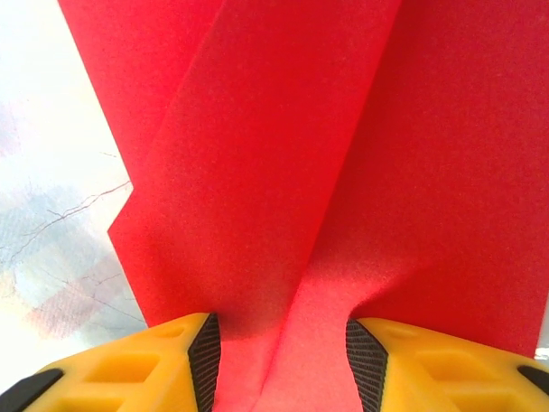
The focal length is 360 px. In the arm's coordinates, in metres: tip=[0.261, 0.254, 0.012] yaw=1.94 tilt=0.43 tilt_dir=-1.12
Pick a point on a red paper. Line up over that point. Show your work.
Red paper: at (339, 165)
Where the gripper would land: (289, 327)
Offset right in the image ≈ 0.010 m
Offset up in the image ≈ 0.048 m
Image right, in the arm's axes = (cos(yaw), sin(yaw)) = (cos(1.94), sin(1.94)) = (-0.361, 0.933)
Image up, in the arm's axes = (-sin(yaw), cos(yaw)) = (-0.933, -0.361)
Move = offset right · image right + offset up · image up = 0.010 · (-0.361, 0.933) + 0.048 · (-0.933, -0.361) = (-0.048, -0.008) m
Target = tip + move = (0.261, 0.254) + (-0.048, -0.008) = (0.213, 0.246) m
Length of the move = √((-0.048)² + (-0.008)²) = 0.049 m
Already lined up (within 0.02 m)? 0.049 ≥ 0.02, so no
